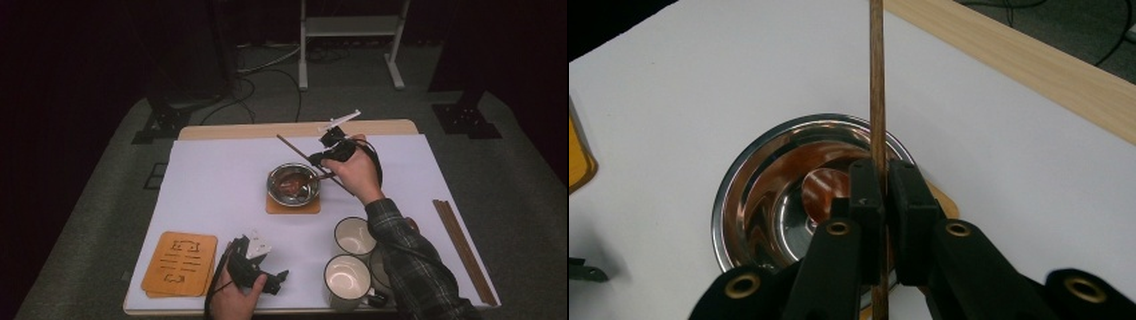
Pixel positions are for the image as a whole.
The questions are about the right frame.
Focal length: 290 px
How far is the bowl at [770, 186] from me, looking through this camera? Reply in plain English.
The bowl at [770, 186] sits 8.7 inches from the camera.

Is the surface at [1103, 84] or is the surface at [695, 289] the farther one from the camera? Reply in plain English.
Between the surface at [1103, 84] and the surface at [695, 289], the one lying at greater depth is the surface at [1103, 84].

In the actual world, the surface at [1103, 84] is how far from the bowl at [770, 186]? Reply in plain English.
The actual distance between the surface at [1103, 84] and the bowl at [770, 186] is close to 13.7 inches.

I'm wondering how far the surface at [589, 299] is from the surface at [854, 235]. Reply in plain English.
In the real scene, the surface at [854, 235] and the surface at [589, 299] are separated by 10.4 inches, point to point.

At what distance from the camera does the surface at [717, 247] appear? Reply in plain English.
From the look of it, the surface at [717, 247] is 7.0 inches from the camera.

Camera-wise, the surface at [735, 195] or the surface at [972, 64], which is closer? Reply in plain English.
Measured from the camera, the closer of the surface at [735, 195] and the surface at [972, 64] is the surface at [735, 195].

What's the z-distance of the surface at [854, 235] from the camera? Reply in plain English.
The range from the camera to the surface at [854, 235] is 2.7 inches.

